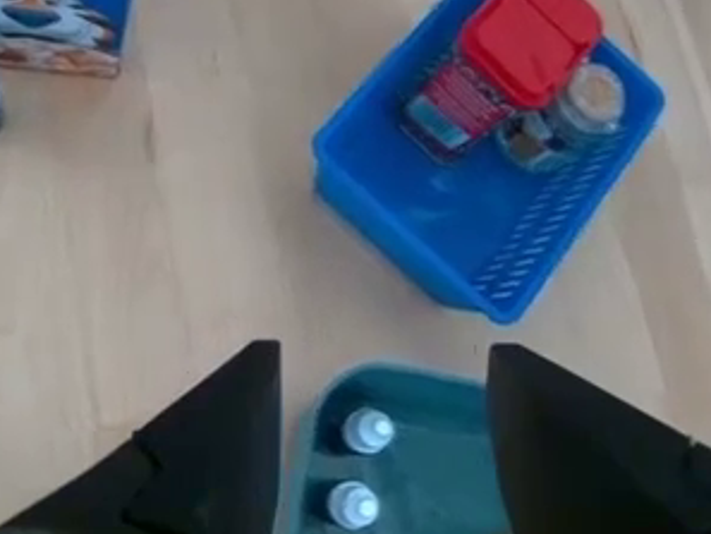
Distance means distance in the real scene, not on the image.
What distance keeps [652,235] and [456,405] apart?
174 millimetres

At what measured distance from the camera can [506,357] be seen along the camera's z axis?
101 mm

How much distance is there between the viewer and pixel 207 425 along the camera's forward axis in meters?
0.077

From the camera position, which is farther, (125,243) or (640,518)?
(125,243)

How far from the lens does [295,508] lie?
11.96 inches

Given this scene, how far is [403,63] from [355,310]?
0.375 ft

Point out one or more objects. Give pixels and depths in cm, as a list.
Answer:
- teal tray [422,513]: 35.2 cm

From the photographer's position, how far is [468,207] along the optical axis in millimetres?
397

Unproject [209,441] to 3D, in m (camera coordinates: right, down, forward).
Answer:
(-0.014, 0.017, 0.074)

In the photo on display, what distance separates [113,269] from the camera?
1.094 feet

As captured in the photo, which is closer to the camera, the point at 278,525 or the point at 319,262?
the point at 278,525

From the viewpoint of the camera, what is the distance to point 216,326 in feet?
1.125

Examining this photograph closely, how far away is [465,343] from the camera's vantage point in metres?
0.381

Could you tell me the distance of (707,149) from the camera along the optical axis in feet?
1.512

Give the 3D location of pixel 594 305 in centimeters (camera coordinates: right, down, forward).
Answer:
(12.4, 2.0, 41.1)

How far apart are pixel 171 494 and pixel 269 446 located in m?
0.026

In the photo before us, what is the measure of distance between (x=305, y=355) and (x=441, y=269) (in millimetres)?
77

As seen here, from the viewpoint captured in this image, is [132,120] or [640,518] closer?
[640,518]
